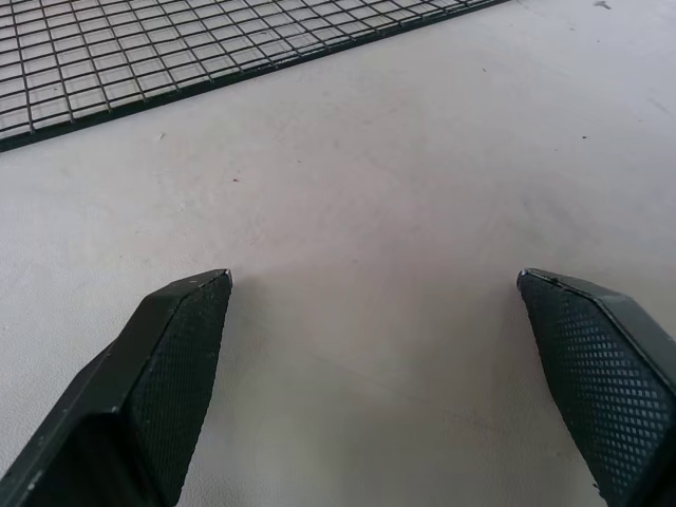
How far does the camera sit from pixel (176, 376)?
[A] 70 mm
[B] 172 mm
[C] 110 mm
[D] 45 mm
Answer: [A]
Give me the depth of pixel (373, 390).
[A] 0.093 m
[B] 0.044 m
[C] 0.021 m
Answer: [A]
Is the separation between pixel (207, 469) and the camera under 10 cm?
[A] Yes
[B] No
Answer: [A]
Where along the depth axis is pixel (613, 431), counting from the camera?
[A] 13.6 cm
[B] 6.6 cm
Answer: [B]
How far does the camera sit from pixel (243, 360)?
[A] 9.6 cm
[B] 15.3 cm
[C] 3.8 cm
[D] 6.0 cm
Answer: [A]
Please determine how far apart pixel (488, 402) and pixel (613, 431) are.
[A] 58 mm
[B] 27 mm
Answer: [B]
